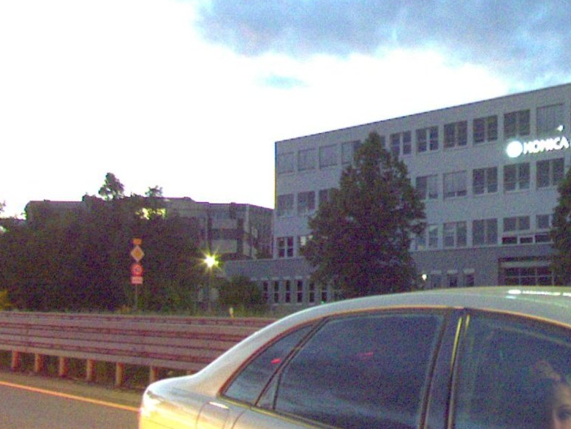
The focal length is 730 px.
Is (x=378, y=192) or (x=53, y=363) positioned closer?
(x=53, y=363)

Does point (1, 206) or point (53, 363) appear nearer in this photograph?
point (53, 363)

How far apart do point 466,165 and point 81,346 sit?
4371cm

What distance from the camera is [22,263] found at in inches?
2898

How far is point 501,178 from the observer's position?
166 ft

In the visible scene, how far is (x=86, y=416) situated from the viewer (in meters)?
9.35

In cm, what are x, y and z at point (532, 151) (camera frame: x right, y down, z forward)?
(1707, -430, 4880)

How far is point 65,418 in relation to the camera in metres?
9.30

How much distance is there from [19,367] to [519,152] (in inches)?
1600

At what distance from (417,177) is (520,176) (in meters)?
8.95

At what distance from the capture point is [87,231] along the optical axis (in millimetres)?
68613

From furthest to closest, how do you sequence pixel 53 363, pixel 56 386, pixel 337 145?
1. pixel 337 145
2. pixel 53 363
3. pixel 56 386

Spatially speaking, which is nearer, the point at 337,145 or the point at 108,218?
the point at 337,145

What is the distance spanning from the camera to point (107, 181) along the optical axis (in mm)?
69744

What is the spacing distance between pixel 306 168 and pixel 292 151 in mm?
2356

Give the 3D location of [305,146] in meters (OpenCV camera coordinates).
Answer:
(2.09, -5.66, 65.34)

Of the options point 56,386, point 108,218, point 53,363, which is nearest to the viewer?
point 56,386

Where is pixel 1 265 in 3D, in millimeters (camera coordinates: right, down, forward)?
(-20851, 3926, 60076)

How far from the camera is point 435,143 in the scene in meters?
60.1

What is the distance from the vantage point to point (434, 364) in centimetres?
336

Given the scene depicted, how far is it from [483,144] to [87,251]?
113 ft

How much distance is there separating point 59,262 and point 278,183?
1997 centimetres

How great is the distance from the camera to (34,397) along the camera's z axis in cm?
1141
